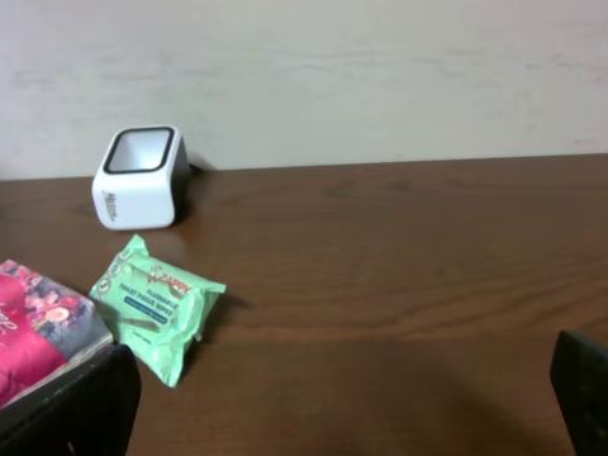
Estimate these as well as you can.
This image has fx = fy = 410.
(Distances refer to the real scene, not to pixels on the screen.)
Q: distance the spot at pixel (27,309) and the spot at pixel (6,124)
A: 0.435 meters
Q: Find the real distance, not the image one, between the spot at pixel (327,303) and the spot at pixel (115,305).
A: 0.168 meters
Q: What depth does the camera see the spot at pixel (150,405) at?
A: 0.285 meters
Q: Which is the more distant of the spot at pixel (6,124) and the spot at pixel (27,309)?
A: the spot at pixel (6,124)
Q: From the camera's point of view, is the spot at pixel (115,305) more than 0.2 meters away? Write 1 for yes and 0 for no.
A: 1
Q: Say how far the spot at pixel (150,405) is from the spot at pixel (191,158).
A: 0.403 meters
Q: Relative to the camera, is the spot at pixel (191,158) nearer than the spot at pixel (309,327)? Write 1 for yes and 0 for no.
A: 0
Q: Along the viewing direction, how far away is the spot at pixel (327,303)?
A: 0.354 meters
